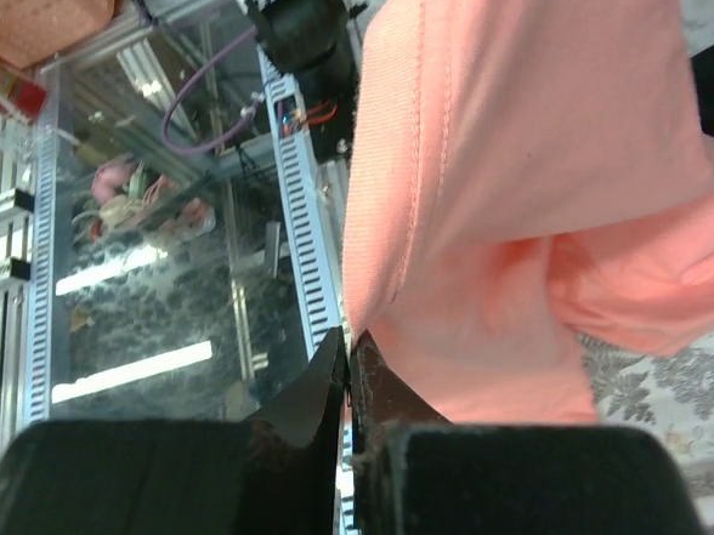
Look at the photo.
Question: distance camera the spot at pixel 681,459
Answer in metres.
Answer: 0.357 metres

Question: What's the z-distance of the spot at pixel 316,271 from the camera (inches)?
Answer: 19.6 inches

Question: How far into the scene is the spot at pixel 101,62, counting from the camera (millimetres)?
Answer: 726 millimetres

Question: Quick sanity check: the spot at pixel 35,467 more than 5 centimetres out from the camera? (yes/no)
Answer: no

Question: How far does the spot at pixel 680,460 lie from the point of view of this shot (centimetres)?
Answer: 35.7 centimetres

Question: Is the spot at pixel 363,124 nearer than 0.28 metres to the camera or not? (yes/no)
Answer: yes

